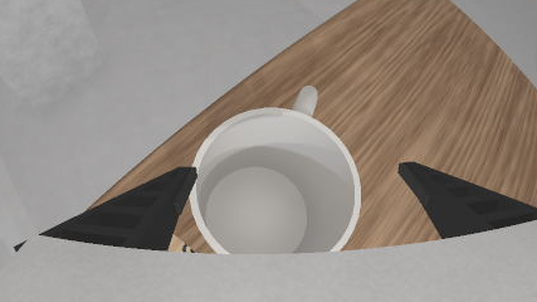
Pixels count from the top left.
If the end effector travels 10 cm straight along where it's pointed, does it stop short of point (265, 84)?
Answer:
Yes.
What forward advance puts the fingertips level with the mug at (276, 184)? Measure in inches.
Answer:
About 3.4 in.
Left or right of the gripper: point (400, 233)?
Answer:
Right.
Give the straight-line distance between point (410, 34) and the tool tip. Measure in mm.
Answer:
About 269 mm.
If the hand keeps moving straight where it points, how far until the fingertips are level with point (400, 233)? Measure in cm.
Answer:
About 7.4 cm.
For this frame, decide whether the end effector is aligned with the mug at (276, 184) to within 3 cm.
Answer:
No.
